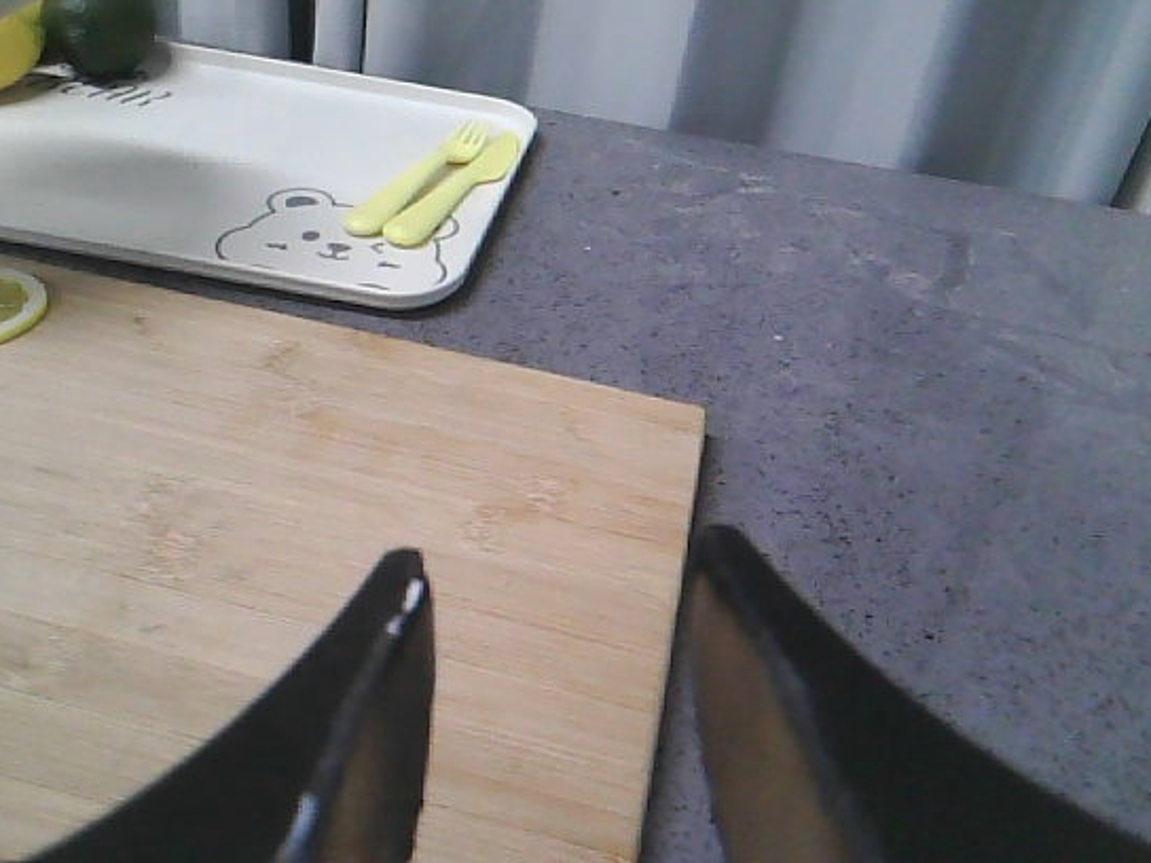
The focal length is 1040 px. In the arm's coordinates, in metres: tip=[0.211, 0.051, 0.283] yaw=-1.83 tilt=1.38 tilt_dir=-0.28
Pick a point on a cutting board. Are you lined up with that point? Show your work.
Cutting board: at (263, 525)
Spot straight below the gripper: below the picture
Error right in the picture ≈ -0.087 m
Error up in the picture ≈ 0.177 m
Picture right, in the arm's axes = (cos(yaw), sin(yaw)) = (cos(-1.83), sin(-1.83)) = (-0.256, -0.967)
Picture up, in the arm's axes = (-sin(yaw), cos(yaw)) = (0.967, -0.256)
Move = error right × picture right + error up × picture up = -0.087 × (-0.256, -0.967) + 0.177 × (0.967, -0.256) = (0.193, 0.039) m
Target = tip + move = (0.211, 0.051) + (0.193, 0.039) = (0.404, 0.090) m
Length of the move = √(0.193² + 0.039²) = 0.197 m
Lined up (within 0.02 m)? 0.197 ≥ 0.02, so no
